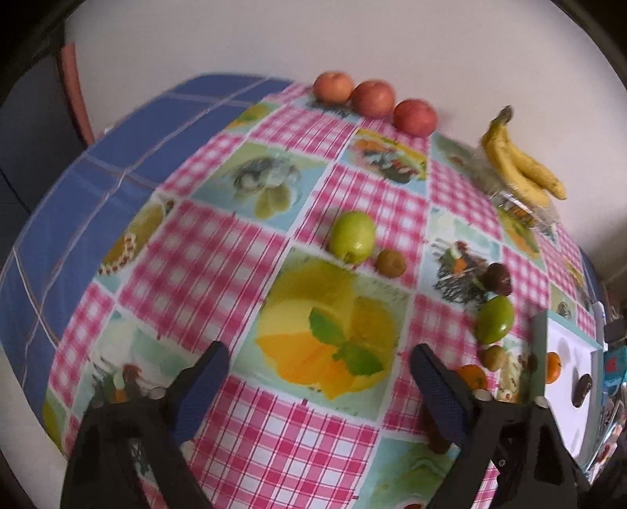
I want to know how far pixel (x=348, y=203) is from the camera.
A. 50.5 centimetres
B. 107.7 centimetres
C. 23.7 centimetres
C

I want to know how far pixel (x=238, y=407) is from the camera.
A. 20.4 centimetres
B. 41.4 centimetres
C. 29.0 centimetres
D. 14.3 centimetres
D

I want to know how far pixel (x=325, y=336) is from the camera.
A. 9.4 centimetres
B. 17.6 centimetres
B

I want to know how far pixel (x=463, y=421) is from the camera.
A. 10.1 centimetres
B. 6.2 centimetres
B

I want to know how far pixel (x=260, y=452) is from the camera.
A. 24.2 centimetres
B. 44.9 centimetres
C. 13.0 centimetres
C

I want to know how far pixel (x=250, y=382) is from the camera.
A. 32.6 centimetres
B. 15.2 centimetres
B

